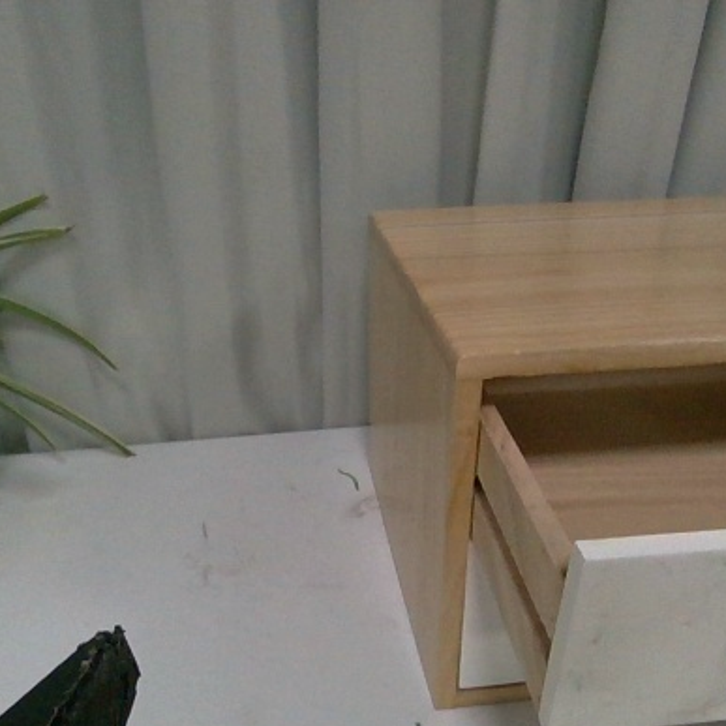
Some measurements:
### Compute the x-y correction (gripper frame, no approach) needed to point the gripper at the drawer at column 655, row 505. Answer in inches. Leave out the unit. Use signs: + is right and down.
(5.5, 5.0)

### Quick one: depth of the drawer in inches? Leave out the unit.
14.0

